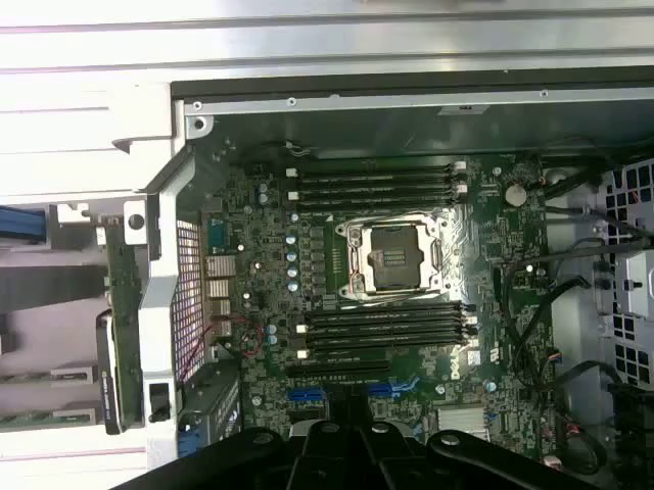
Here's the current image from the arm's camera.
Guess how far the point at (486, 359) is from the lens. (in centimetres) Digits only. 36.2
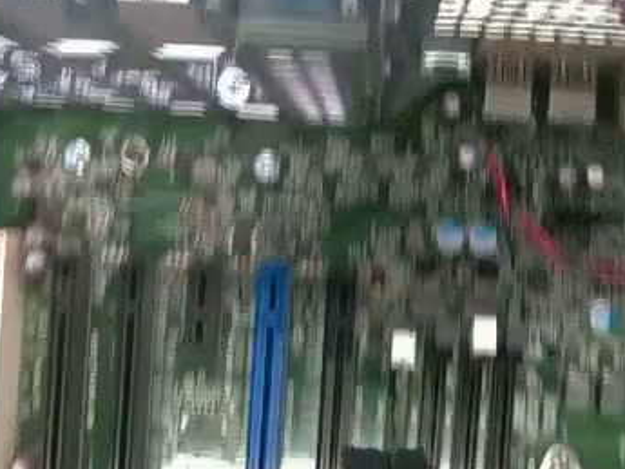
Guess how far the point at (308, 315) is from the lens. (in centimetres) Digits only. 21.6
